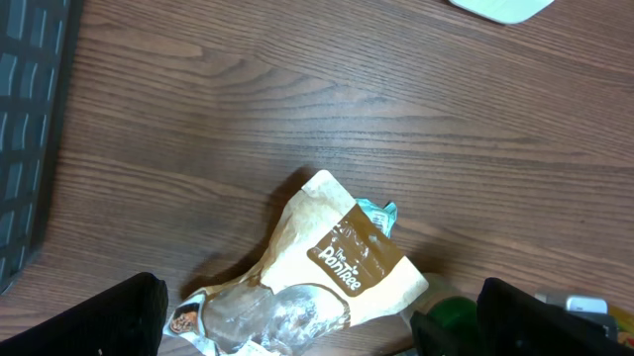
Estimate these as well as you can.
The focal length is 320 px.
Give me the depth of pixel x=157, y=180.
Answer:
approx. 31.2 centimeters
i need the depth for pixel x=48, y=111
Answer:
approx. 25.2 centimeters
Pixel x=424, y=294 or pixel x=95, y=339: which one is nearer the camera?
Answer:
pixel x=95, y=339
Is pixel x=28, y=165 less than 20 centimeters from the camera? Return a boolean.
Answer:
false
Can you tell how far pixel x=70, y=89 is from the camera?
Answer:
approx. 29.0 centimeters
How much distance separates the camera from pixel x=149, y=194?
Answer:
approx. 31.3 centimeters
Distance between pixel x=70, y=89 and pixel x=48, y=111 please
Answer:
approx. 4.9 centimeters
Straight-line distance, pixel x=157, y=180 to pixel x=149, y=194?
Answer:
approx. 1.6 centimeters
